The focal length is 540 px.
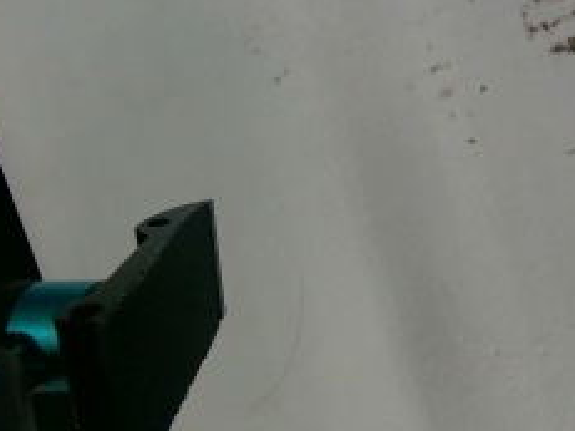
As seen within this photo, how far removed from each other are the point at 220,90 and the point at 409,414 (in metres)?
0.156

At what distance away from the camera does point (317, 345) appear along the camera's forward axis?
22.7cm

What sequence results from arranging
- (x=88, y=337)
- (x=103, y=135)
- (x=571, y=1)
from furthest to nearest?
(x=103, y=135), (x=571, y=1), (x=88, y=337)

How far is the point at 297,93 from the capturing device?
0.223 meters

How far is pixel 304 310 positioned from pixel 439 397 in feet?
0.219

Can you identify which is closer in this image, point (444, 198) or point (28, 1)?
point (444, 198)

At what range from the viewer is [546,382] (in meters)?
0.212

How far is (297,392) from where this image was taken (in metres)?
0.230

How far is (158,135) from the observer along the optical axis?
9.20 inches

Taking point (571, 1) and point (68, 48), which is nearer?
point (571, 1)

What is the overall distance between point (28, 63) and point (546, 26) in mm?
216

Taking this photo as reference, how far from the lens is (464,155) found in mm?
213

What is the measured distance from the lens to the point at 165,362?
0.084 meters

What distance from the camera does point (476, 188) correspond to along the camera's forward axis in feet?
0.698

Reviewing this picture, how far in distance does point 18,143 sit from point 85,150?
0.029 meters

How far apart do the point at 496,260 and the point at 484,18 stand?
0.326 ft

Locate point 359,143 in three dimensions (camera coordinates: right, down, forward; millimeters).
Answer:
(30, -30, 220)

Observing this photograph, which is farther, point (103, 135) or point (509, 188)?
point (103, 135)

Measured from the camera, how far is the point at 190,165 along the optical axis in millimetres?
232

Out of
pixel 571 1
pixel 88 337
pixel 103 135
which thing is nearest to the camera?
pixel 88 337

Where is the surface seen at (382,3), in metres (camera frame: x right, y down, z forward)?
(0.039, -0.087, 0.215)

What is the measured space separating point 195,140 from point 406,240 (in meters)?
0.097

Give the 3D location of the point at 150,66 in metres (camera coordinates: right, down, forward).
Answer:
(-0.055, -0.062, 0.233)
